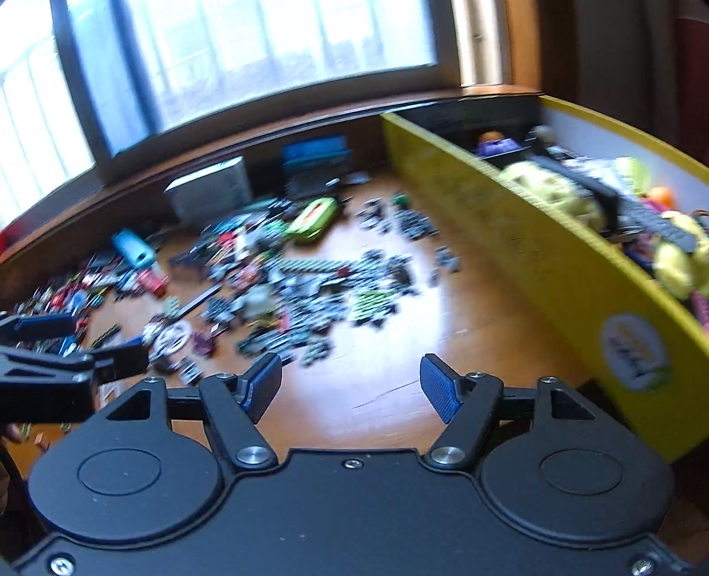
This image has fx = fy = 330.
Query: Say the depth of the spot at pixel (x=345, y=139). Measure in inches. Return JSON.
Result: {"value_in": 18.7}
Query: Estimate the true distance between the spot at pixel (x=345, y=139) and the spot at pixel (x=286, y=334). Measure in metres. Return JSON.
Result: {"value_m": 0.334}
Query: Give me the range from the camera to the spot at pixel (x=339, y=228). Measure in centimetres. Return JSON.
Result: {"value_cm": 38.6}
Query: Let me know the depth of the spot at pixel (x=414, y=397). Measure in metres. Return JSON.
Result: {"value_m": 0.210}
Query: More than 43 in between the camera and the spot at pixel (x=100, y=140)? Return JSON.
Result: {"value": false}
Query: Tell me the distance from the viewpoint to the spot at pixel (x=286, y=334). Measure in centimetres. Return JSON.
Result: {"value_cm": 26.9}
